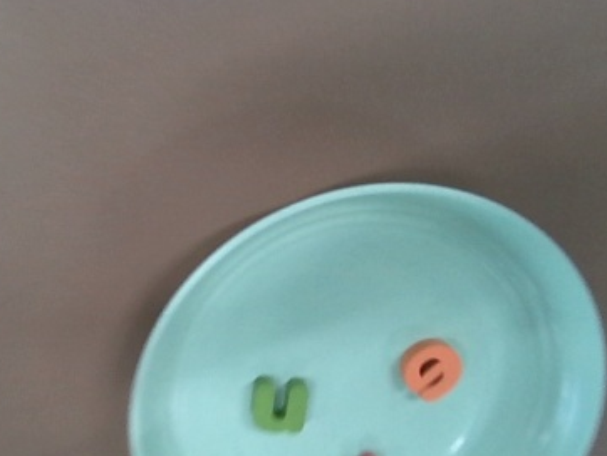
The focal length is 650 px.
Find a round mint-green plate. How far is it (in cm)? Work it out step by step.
Location: (517, 274)
Edges: (130, 452), (604, 336)
Apparent size = √((604 − 130)² + (452 − 336)²) = 488 px
Physical size ≈ 19.9 cm
Depth = focal length × physical size ÷ apparent size = 650 × 19.9 ÷ 488 = 26.5 cm
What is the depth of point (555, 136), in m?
0.258
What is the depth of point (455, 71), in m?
0.247
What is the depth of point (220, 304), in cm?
26.2
